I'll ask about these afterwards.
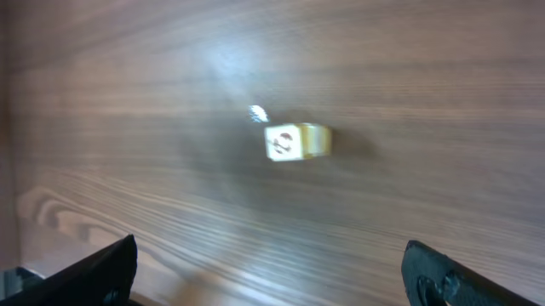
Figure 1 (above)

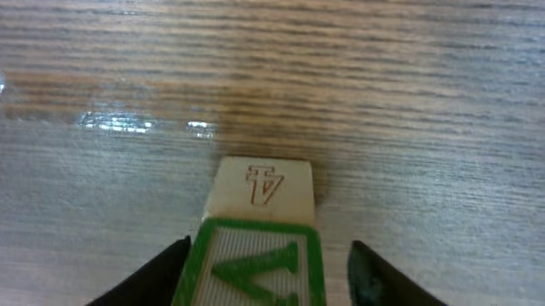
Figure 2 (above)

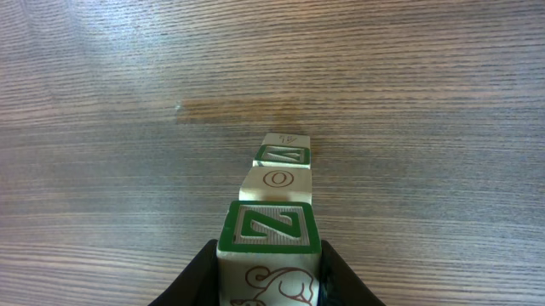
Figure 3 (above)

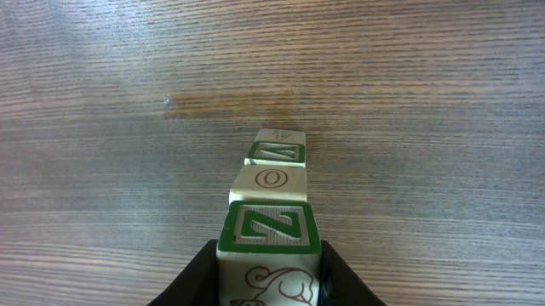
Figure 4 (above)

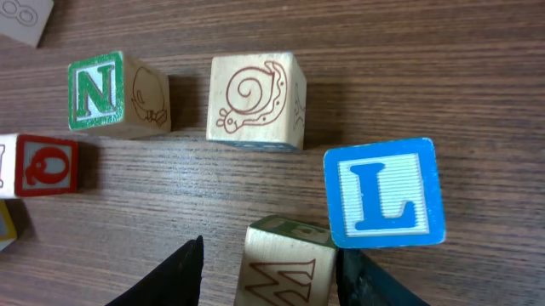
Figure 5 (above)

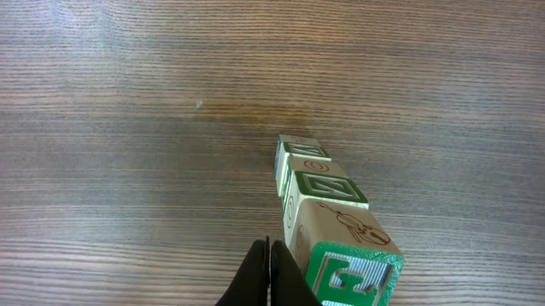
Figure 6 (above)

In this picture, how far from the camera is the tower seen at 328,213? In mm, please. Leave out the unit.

104

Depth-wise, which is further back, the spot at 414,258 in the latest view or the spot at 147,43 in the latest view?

spot at 414,258 in the latest view

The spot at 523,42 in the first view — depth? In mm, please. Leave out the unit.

236

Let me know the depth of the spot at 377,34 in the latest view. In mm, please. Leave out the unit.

210

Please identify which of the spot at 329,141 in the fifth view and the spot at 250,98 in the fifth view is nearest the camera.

spot at 250,98 in the fifth view

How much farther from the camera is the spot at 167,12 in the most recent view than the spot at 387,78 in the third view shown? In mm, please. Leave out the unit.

27

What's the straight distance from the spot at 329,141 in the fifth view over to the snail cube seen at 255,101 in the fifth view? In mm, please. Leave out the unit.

40

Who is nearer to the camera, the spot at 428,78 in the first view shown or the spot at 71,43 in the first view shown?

spot at 428,78 in the first view shown

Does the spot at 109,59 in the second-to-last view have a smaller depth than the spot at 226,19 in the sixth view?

Yep.

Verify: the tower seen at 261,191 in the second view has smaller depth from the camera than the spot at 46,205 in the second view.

Yep.

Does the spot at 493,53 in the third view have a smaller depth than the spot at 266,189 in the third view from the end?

Nope.

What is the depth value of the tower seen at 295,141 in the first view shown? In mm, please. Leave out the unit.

245

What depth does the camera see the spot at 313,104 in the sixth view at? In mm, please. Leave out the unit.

224

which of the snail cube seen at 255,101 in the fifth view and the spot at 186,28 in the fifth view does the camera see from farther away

spot at 186,28 in the fifth view

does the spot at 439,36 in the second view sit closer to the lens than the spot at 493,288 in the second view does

Yep.

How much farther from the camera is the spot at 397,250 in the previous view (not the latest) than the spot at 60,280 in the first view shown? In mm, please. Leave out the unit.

44

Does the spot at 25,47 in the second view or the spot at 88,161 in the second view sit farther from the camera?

spot at 88,161 in the second view

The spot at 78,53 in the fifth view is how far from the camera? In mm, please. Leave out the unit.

164

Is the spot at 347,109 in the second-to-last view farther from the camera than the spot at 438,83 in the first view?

Nope.

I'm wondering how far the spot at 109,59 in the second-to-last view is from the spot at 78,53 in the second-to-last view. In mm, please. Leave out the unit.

70

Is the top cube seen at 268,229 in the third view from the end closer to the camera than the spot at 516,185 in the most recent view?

Yep.

